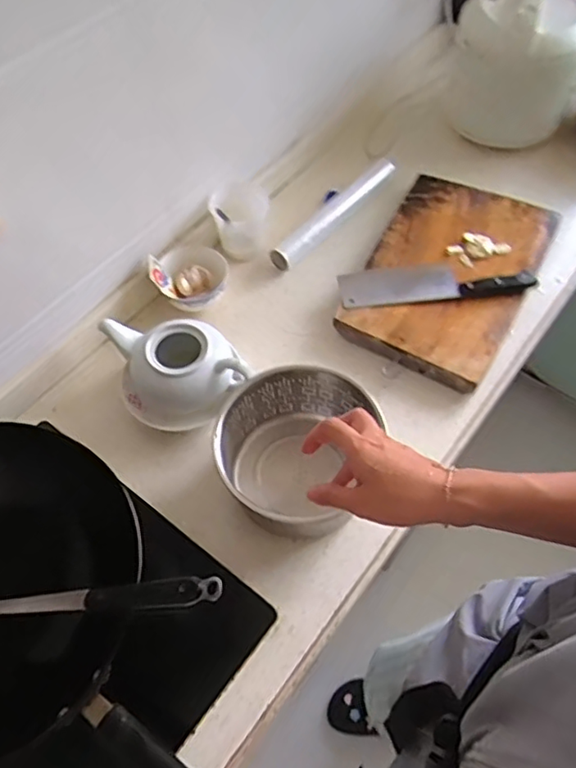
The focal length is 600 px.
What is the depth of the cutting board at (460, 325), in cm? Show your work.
Edges: (485, 190), (401, 365)
Physical size ≈ 31.1 cm
Size in the image = sqrt((485 - 401)^2 + (365 - 190)^2) = 194 px
Depth = focal length * physical size / size in the image = 600 * 31.1 / 194 = 96.2 cm
